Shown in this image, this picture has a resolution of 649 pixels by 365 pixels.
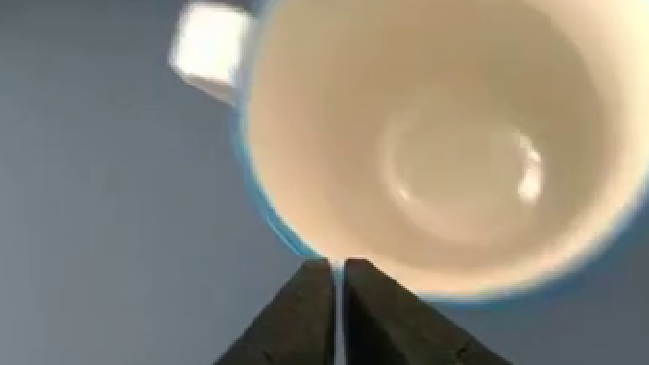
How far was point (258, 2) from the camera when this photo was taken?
0.791 feet

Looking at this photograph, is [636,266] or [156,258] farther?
[156,258]

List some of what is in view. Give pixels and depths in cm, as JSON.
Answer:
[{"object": "handle", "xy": [208, 43], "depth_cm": 15.3}]

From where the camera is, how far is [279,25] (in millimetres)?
119

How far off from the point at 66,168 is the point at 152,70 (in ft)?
0.18

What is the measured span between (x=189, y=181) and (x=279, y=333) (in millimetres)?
168

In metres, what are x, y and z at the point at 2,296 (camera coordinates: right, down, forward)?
(-0.133, 0.047, 0.246)

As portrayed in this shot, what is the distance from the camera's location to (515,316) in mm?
193

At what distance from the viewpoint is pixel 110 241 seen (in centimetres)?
23.8

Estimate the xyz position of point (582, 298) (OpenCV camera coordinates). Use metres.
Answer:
(0.076, 0.034, 0.189)

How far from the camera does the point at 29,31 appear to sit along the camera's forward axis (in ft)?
0.90

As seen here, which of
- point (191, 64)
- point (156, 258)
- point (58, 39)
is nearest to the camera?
point (191, 64)

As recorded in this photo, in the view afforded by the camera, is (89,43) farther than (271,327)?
Yes

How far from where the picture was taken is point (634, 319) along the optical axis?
7.28 inches

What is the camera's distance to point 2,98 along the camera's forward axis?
0.27 metres

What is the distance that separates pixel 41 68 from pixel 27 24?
2.4cm

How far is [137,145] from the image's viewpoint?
24.6 centimetres

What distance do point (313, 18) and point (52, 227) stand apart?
6.80 inches
